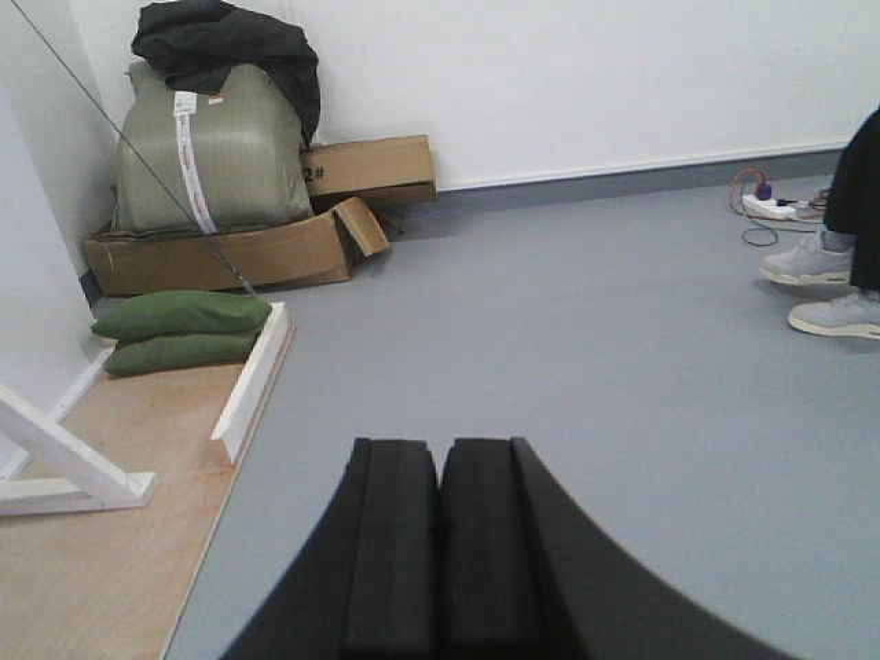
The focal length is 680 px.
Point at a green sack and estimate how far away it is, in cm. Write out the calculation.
Pixel: (167, 312)
Edges: (100, 319), (270, 307)
Size in the image = √((270 − 100)² + (319 − 307)²) = 170 px
Actual size ≈ 46.2 cm
Distance from the camera = focal length × actual size / size in the image = 680 × 46.2 / 170 = 184.8 cm
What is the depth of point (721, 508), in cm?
129.4
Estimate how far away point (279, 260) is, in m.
2.297
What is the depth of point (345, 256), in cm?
238.9
